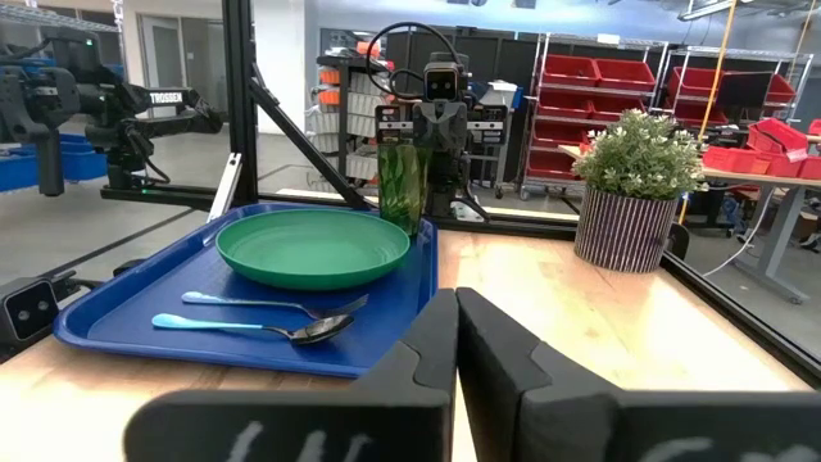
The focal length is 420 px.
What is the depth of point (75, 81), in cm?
58.8
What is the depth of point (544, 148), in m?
4.153
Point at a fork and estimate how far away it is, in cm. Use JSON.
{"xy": [193, 297], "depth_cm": 44.8}
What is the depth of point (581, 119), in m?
4.078
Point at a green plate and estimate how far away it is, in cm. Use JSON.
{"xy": [321, 249], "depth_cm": 58.6}
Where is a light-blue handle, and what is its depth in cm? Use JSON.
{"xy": [169, 321], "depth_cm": 40.0}
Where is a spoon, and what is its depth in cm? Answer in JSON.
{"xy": [329, 326], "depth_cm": 38.0}
